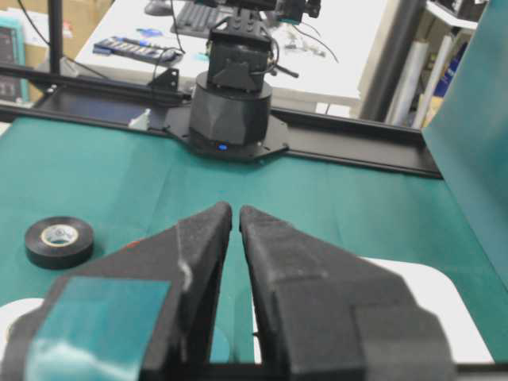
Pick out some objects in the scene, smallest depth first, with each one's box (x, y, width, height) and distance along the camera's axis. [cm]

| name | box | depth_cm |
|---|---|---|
| teal round object | [210, 327, 20, 36] | 45.3 |
| black electrical tape roll | [25, 217, 68, 52] | 54.7 |
| computer keyboard | [176, 2, 55, 37] | 144.7 |
| white paper roll | [386, 41, 43, 85] | 281.2 |

